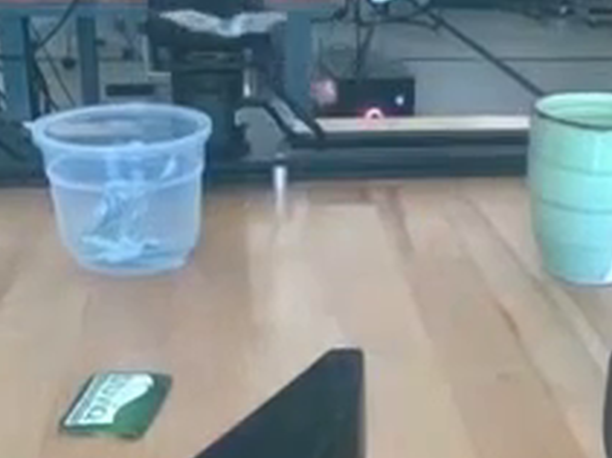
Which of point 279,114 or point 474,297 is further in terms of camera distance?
point 279,114

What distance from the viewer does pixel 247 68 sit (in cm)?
73.8

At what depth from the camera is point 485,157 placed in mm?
790

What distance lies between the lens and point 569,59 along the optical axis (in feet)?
14.148

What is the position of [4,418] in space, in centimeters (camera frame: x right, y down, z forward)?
(-13.7, 8.8, 44.6)

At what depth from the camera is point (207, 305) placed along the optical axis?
555mm

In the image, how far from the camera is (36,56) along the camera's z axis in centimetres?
211.3

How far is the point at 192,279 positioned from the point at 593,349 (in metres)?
0.244

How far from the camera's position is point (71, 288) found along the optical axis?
0.583m

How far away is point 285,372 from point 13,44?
5.852 ft

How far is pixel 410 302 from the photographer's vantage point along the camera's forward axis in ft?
1.822

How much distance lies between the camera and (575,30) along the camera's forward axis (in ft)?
15.459

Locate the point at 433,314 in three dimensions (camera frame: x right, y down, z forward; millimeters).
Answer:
(74, 50, 542)

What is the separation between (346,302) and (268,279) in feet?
0.192

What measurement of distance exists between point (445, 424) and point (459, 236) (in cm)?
24.3

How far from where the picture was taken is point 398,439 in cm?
42.4

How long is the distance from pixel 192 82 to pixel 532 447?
0.422 meters

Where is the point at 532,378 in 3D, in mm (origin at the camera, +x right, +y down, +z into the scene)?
(115, 76, 472)

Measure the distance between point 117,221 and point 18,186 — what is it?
20.9 centimetres
